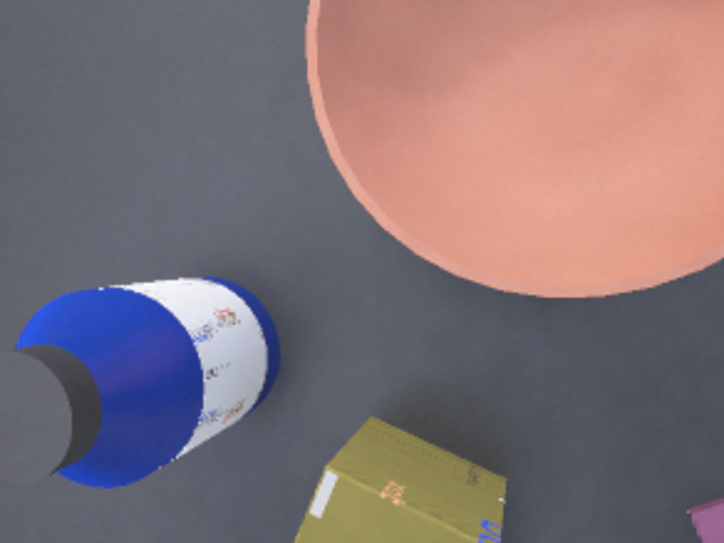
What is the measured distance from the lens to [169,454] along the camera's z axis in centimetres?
20.3

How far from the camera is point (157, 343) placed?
0.197 m

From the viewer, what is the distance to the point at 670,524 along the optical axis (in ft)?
0.842

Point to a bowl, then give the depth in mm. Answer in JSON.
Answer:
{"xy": [598, 50], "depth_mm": 253}

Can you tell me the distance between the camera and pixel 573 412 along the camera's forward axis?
26.1 cm

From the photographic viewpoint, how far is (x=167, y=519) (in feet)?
0.952

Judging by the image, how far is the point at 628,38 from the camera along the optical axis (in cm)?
25.1

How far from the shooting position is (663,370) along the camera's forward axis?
256mm

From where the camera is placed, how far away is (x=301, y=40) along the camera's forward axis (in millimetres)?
274

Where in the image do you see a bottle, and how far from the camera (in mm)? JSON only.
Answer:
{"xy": [120, 380], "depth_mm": 186}
